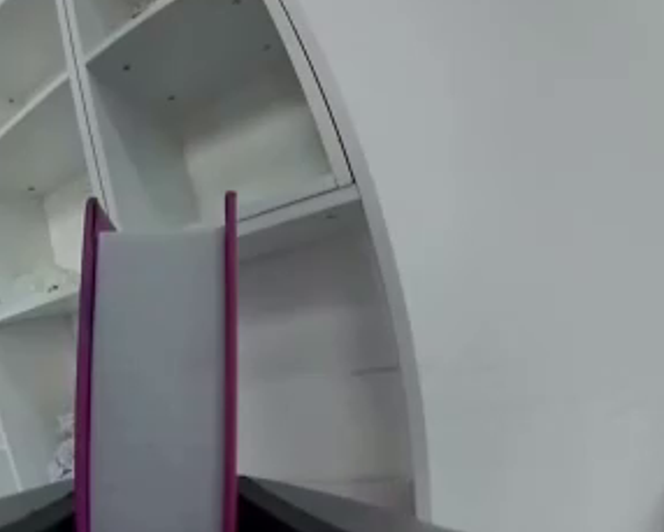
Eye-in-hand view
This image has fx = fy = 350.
Looking through the camera, the surface at [198, 514] is about 7 cm away.
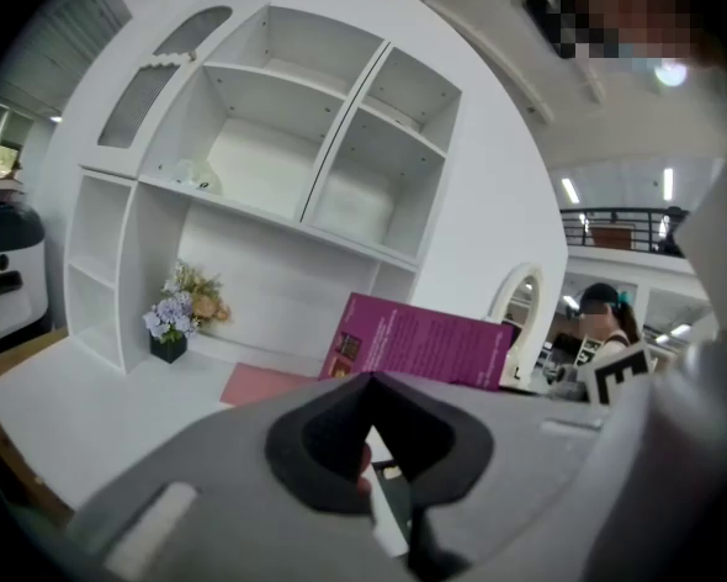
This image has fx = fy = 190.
Looking through the camera, the surface at [531, 282] is about 103 cm away.
